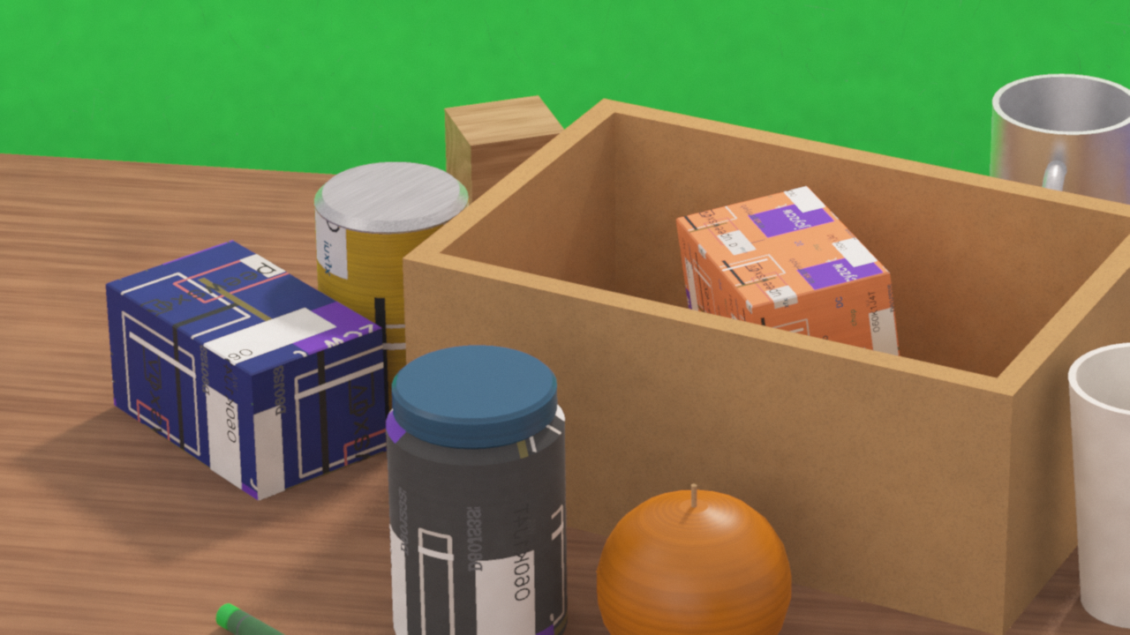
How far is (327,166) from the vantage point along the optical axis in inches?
98.62

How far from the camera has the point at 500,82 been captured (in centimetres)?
245.9

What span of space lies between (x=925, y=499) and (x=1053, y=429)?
6.7 centimetres

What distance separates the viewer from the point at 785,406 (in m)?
1.808

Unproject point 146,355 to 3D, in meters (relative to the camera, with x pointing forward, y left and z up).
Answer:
(1.963, 0.200, -0.018)

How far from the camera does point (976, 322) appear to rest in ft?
6.457

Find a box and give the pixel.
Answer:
(247, 369)

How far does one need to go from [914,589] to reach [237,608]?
0.299m

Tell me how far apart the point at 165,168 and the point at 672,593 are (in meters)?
0.616

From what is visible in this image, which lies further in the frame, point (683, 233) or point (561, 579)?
point (683, 233)

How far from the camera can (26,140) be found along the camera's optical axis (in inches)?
99.74

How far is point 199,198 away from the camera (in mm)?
2216

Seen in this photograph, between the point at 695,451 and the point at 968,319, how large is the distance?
0.641ft

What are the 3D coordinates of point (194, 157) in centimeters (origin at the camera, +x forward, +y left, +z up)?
(251.8, 22.7, 9.8)

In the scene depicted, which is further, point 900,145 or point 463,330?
point 900,145

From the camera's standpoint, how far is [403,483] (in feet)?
5.746

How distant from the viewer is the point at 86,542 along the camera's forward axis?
6.192 feet

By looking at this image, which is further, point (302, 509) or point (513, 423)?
point (302, 509)
